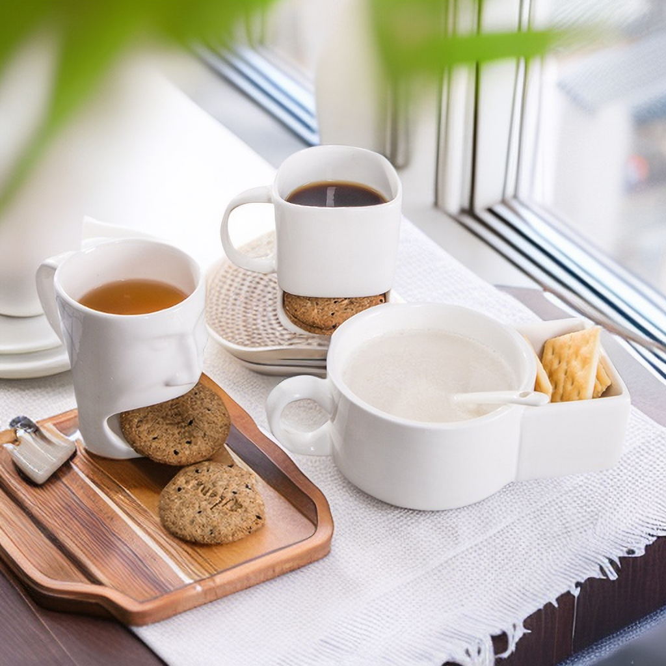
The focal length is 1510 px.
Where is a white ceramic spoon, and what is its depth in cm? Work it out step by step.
Pixel: (502, 398)
Edges: (451, 397), (549, 398)
Span in the image = √((549 − 451)² + (398 − 397)²) = 98 px
Actual span ≈ 5.5 cm
Distance = focal length × actual span ÷ span in the image = 1510 × 5.5 ÷ 98 = 84.7 cm
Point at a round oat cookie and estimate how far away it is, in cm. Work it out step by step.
Pixel: (178, 427)
Edges: (125, 437), (230, 419)
Span in the image = √((230 − 125)² + (437 − 419)²) = 107 px
Actual span ≈ 6.3 cm
Distance = focal length × actual span ÷ span in the image = 1510 × 6.3 ÷ 107 = 88.9 cm
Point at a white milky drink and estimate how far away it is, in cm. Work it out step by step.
Pixel: (426, 375)
Edges: (343, 372), (517, 378)
Span in the image = √((517 − 343)² + (378 − 372)²) = 174 px
Actual span ≈ 10.2 cm
Distance = focal length × actual span ÷ span in the image = 1510 × 10.2 ÷ 174 = 88.5 cm
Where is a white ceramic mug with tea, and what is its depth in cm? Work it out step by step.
Pixel: (125, 330)
Edges: (120, 456), (129, 239)
Span in the image = √((129 − 120)² + (456 − 239)²) = 217 px
Actual span ≈ 12.6 cm
Distance = focal length × actual span ÷ span in the image = 1510 × 12.6 ÷ 217 = 87.7 cm
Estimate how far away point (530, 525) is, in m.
0.882
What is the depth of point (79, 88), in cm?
44.9
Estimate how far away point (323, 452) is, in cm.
90.2
